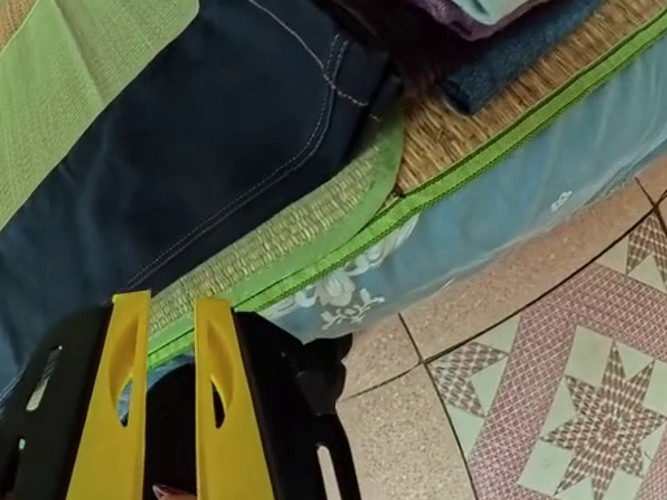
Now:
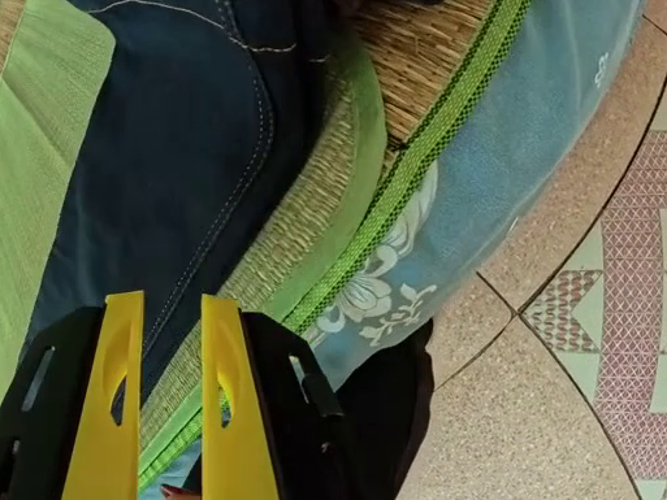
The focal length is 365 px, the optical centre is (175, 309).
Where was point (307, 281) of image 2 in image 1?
[301, 261]
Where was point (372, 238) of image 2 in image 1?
[358, 247]
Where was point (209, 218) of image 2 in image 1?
[237, 190]
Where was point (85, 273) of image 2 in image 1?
[89, 200]
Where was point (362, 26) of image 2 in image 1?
[408, 105]
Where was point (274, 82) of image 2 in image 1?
[339, 118]
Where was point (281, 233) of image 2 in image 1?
[292, 221]
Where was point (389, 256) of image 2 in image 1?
[363, 264]
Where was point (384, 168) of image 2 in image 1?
[384, 204]
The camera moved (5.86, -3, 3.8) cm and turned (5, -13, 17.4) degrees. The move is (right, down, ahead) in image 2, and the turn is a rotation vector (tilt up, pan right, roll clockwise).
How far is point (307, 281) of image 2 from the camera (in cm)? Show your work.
In image 1: (301, 261)
Lens distortion: small
Without the rotation = (301, 261) rotated by (-5, 13, -17.4) degrees = (381, 237)
Disparity in x = 381 - 307 = 74 px
Pixels from centre = 381 - 175 = 206 px
Depth = (focal length × move right - pixels from centre × move ahead) / disparity = (365 × 5.86 - 206 × 3.8) / 74 = (2138.9 - 782.8) / 74 = 1356.1 / 74 = 18.3 cm
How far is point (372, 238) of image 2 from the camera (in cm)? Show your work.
In image 1: (358, 247)
Lens distortion: too large to triangulate
Estimated depth ≈ 15.5 cm
